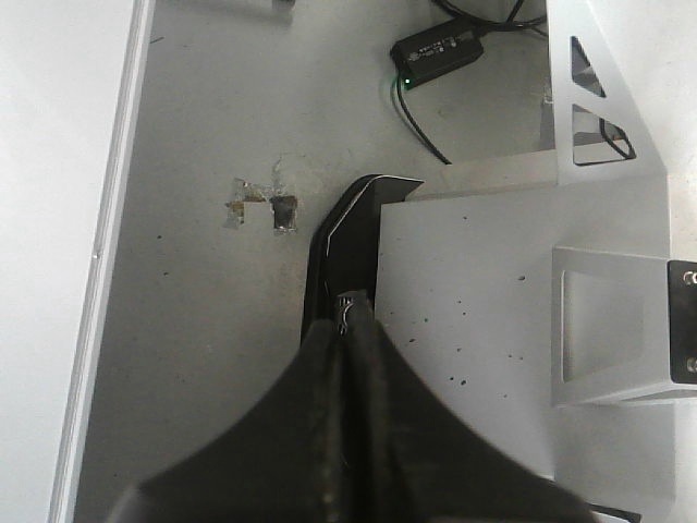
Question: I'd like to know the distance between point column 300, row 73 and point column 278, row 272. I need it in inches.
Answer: 16.4

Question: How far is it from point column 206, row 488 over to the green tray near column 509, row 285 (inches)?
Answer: no green tray visible

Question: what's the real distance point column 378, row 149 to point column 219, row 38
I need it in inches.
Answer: 15.3

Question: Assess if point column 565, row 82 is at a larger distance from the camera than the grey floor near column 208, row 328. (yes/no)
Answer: no

